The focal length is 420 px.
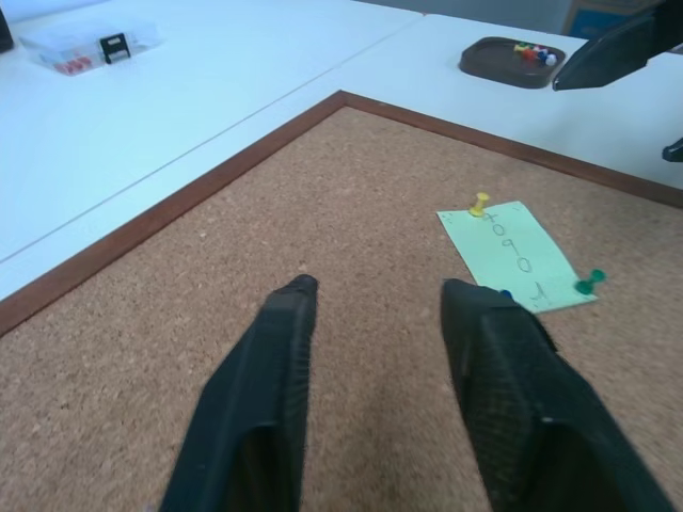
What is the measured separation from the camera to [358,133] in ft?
0.985

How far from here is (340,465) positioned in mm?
140

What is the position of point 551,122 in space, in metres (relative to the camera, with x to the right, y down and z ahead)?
(0.169, -0.111, 0.335)

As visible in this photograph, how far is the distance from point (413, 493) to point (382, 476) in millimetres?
11

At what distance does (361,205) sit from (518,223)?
87mm

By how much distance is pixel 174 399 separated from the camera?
0.157 metres

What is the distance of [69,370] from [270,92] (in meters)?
0.291

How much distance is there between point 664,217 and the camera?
0.236 m

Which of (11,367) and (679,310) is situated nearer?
(11,367)

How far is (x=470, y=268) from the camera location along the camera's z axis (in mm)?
205

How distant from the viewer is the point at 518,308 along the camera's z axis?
0.081m

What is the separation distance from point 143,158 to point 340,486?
0.253m

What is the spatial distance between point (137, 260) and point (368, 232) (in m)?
0.118

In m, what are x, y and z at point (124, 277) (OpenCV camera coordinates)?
(-0.104, 0.009, 0.200)

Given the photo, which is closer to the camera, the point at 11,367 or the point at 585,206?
the point at 11,367

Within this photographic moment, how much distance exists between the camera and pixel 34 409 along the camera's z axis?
15.3cm

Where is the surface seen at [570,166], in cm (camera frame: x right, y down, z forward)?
(14.9, -6.0, 27.1)

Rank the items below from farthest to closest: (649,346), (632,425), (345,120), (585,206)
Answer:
(345,120) > (585,206) > (649,346) > (632,425)

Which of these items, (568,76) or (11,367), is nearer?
(11,367)

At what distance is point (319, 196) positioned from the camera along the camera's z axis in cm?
24.7

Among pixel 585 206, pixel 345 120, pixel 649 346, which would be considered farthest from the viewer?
pixel 345 120

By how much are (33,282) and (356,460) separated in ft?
0.558

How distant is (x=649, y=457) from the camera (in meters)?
0.142
